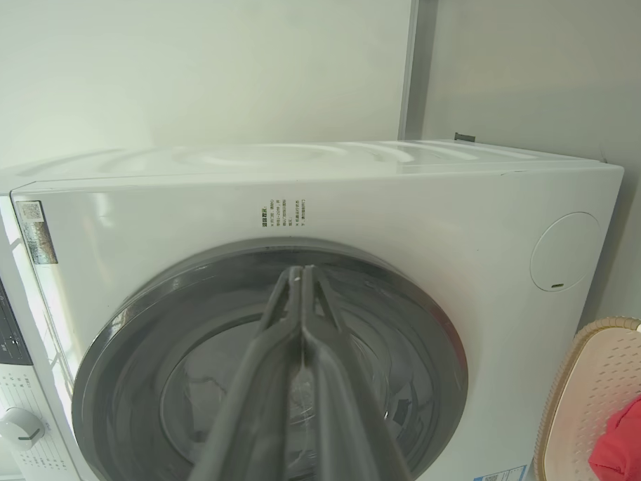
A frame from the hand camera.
How far is the basket at (598, 396) away from the surface at (465, 382)? Looks like 15.9 cm.
What's the depth of the surface at (153, 411) in this frame? Roughly 42.3 cm from the viewpoint.
I need to know: is the surface at (290, 27) nearer the camera than the basket at (598, 396) is? no
Compute the depth of the surface at (465, 109) in camera coordinates. The surface at (465, 109) sits about 84.9 cm away.
Along the viewing direction, how far away is the surface at (152, 404)? The surface at (152, 404) sits about 41.8 cm away.
Give the depth of the surface at (522, 433) relative to the camera. It's about 57.1 cm away.
How much is the distance from the surface at (153, 411) to the surface at (465, 109)? They're about 88.5 cm apart.
